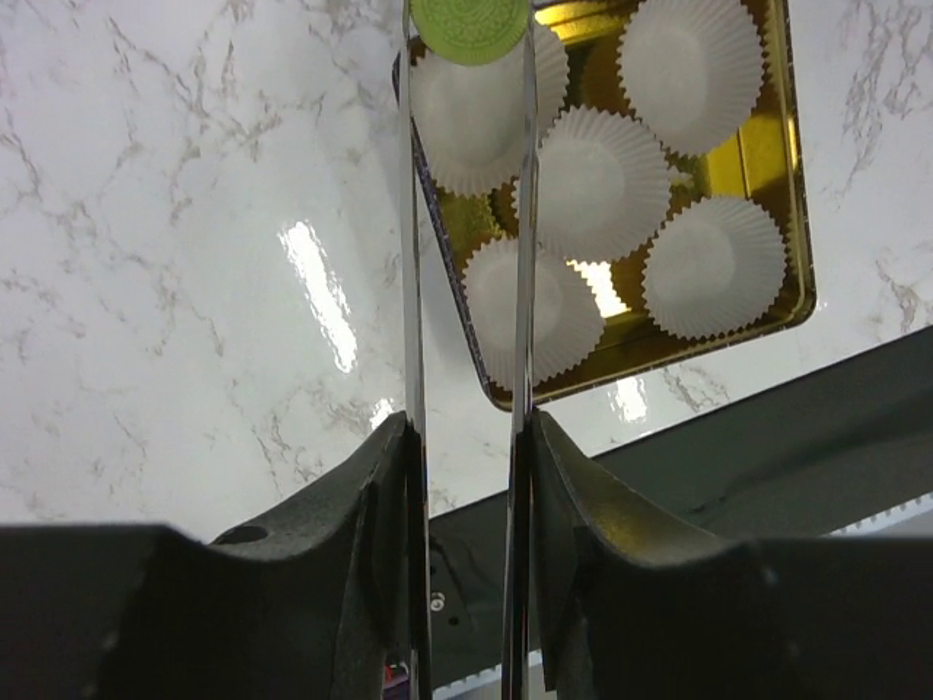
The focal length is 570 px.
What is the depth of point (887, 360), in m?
0.352
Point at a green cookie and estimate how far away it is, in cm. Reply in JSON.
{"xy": [470, 22], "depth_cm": 16.4}
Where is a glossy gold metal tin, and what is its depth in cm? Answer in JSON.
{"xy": [761, 153], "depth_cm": 27.9}
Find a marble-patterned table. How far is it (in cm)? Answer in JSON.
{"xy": [175, 292], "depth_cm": 29.4}
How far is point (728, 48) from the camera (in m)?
0.266
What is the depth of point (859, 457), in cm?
36.5
